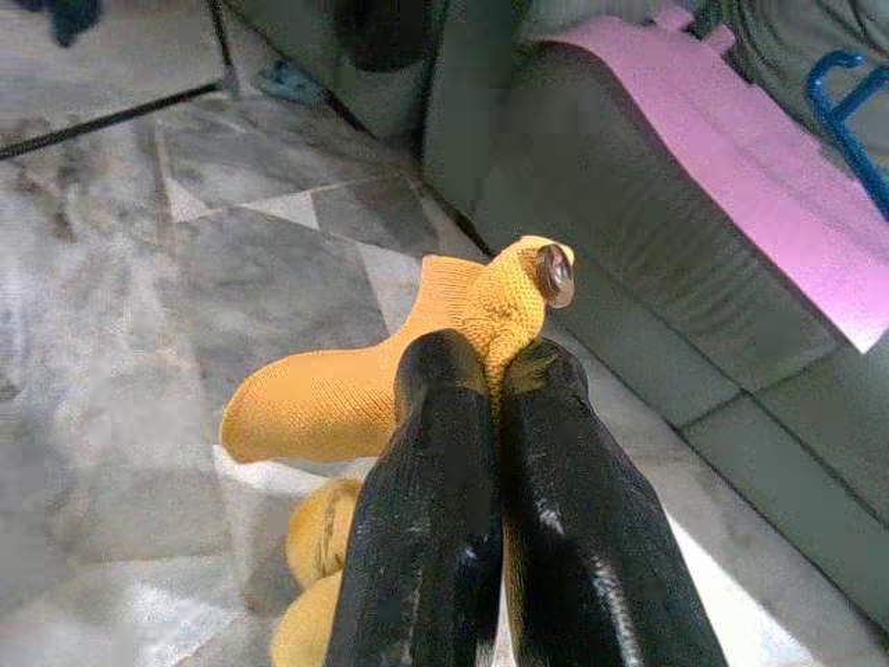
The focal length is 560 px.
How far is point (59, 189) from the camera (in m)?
0.914
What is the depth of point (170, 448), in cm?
75.0
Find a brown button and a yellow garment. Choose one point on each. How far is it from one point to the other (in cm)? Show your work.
Brown button: pixel (553, 264), depth: about 9.3 cm
Yellow garment: pixel (320, 406), depth: about 12.9 cm
Difference across the image: about 5.4 cm
Depth difference = 12.9 - 9.3 = 3.6 cm
Total distance = sqrt(difference across the image^2 + depth difference^2) = sqrt(5.4^2 + 3.6^2) = 6.5 cm
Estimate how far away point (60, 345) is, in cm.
78.1
